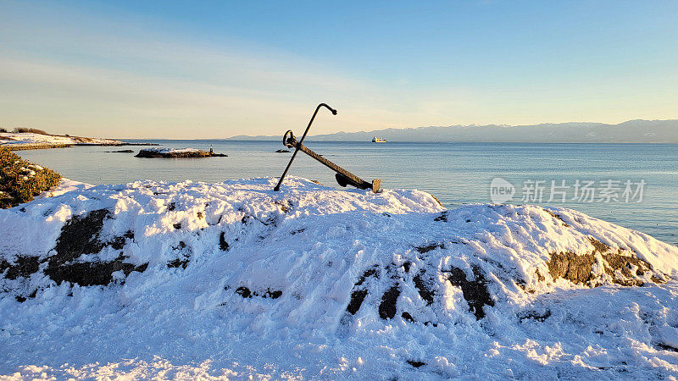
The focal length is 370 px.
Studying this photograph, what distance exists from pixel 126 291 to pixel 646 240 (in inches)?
445

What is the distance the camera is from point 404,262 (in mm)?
6848

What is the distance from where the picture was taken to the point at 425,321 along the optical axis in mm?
5922

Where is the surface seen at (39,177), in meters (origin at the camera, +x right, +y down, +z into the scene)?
(-10.93, -0.48, 13.47)

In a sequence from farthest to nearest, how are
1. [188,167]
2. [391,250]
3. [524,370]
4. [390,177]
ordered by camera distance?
[188,167] → [390,177] → [391,250] → [524,370]

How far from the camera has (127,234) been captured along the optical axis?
25.3ft

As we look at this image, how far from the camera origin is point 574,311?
6.19m

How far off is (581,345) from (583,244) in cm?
312

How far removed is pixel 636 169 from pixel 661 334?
65298 millimetres

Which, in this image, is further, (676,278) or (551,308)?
(676,278)

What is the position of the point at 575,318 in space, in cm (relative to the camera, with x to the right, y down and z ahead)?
(386, 210, 604)

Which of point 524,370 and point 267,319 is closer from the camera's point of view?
point 524,370

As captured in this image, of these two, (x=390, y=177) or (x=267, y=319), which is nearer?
(x=267, y=319)

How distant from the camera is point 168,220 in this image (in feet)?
26.0

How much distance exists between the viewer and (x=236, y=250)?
7.73 m

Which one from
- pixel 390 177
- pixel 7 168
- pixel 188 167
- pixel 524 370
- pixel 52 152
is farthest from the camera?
pixel 52 152

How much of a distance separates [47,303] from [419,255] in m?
6.75

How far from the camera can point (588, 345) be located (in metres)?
5.37

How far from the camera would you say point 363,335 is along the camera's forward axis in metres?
5.56

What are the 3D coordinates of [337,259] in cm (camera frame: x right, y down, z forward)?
(-2, 128, 682)

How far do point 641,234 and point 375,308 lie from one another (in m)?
7.52

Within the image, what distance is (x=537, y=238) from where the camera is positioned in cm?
768

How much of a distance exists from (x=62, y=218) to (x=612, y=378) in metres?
9.89
